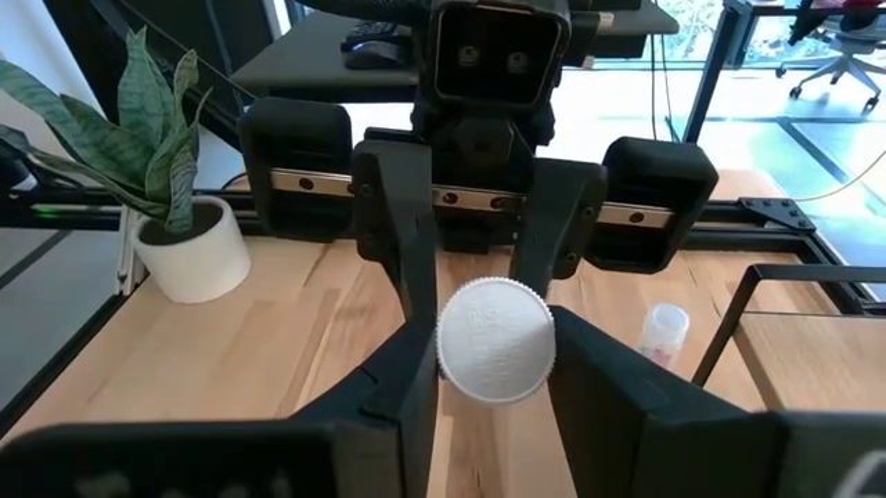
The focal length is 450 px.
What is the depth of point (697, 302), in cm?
43.9
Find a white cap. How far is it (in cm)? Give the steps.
Location: (496, 345)
Endpoints: (495, 278), (495, 404)
Span in the image = 404 - 278 = 126 px
Physical span ≈ 2.6 cm
Distance = focal length · physical span / span in the image = 450 · 2.6 / 126 = 9.3 cm
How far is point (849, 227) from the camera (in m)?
1.82
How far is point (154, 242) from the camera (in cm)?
42.5
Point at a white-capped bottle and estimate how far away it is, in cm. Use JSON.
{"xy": [666, 324], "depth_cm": 35.0}
